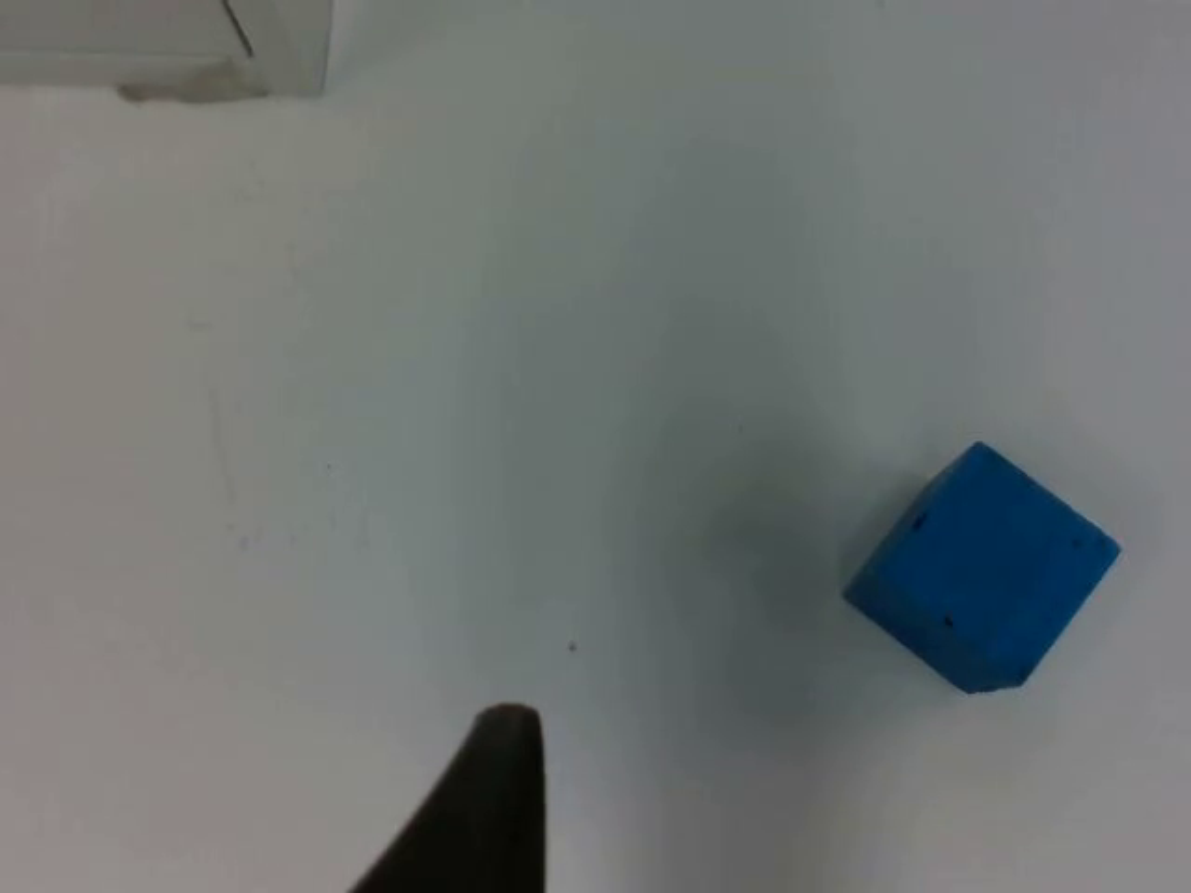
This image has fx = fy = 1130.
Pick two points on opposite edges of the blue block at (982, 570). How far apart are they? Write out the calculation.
Physical span: about 6.5 cm
Edge pixels: (918, 657), (1044, 489)
Apparent span = sqrt((1044 - 918)^2 + (657 - 489)^2) = 210 px
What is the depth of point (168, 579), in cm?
36.4
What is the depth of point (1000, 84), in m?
0.402
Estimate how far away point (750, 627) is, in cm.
35.7
